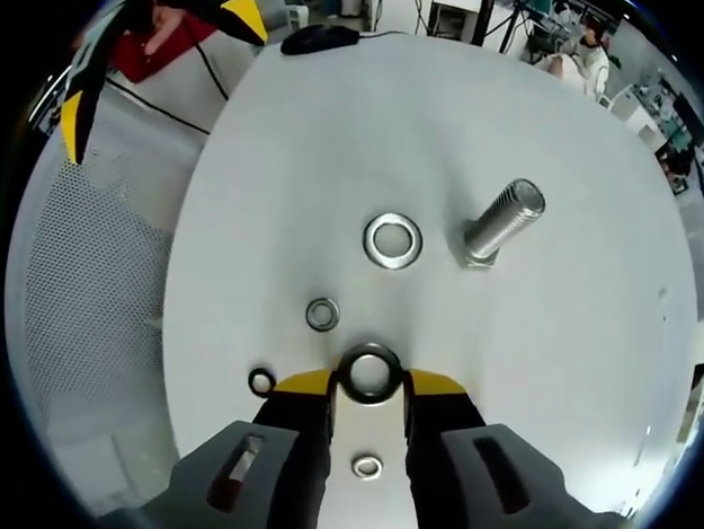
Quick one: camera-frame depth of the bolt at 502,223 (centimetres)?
9.1

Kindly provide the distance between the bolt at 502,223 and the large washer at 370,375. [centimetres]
10.3

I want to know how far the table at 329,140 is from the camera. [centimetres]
16.9

